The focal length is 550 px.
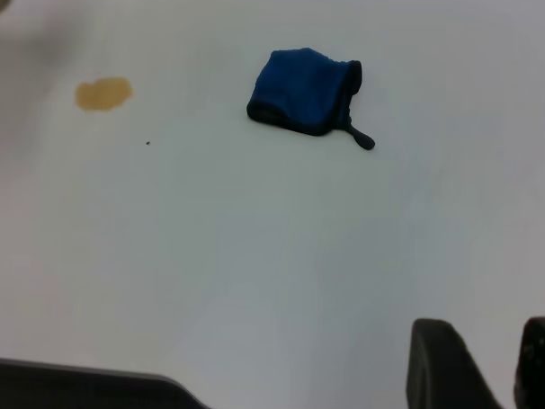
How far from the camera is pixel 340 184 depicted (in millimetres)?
568

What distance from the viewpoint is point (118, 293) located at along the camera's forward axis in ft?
1.640

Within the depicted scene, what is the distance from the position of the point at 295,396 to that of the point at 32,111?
0.429m

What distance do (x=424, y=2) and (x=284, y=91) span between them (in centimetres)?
25.7

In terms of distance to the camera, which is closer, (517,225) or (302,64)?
(517,225)

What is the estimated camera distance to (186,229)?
0.537 meters

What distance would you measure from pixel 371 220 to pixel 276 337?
0.153m

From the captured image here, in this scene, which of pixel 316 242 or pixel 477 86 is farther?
pixel 477 86

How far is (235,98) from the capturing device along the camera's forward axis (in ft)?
2.086

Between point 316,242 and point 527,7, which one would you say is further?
point 527,7

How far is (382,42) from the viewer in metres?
0.688

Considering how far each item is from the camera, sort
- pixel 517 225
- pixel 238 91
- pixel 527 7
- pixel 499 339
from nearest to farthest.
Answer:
pixel 499 339 → pixel 517 225 → pixel 238 91 → pixel 527 7

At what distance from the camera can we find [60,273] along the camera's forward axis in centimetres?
51.1

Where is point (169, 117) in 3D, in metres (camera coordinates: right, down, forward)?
(-0.116, -0.099, 0.619)

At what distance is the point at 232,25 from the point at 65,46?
0.686 feet

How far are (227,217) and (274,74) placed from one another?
0.192 meters

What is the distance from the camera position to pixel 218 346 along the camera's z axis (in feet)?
1.550

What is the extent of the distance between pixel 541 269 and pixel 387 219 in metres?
0.147

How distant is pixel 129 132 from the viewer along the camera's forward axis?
60.6 centimetres

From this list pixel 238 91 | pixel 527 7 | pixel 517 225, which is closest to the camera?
pixel 517 225

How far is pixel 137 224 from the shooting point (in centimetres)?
54.1

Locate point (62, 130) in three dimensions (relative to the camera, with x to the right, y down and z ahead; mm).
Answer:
(-232, -82, 607)

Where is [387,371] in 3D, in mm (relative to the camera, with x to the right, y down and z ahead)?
(96, 140, 461)
